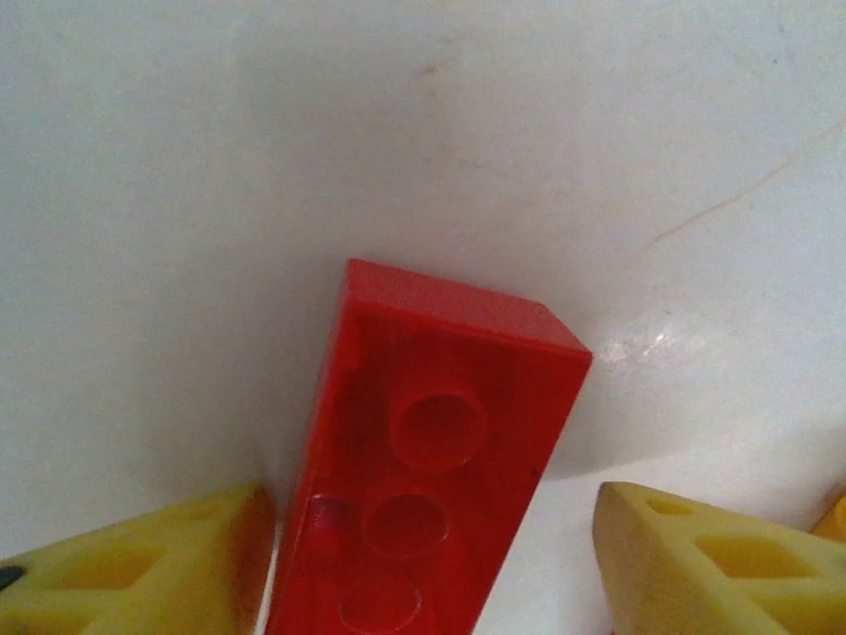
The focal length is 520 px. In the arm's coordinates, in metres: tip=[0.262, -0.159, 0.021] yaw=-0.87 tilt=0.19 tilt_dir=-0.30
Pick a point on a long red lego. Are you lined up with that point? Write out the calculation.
Long red lego: pixel (435, 476)
Where the gripper would land: (432, 510)
Error right in the image ~ -0.002 m
Error up in the image ~ 0.020 m
Image right, in the arm's axes = (cos(yaw), sin(yaw)) = (cos(-0.87), sin(-0.87)) = (0.645, -0.764)
Image up, in the arm's axes = (-sin(yaw), cos(yaw)) = (0.764, 0.645)
Move = error right * image right + error up * image up = -0.002 * (0.645, -0.764) + 0.020 * (0.764, 0.645) = (0.014, 0.014) m
Goal = tip + move = (0.262, -0.159) + (0.014, 0.014) = (0.276, -0.145) m
Length of the move = sqrt(0.014**2 + 0.014**2) = 0.01980 m
Lined up (within 0.02 m)? 0.01980 < 0.02, so yes
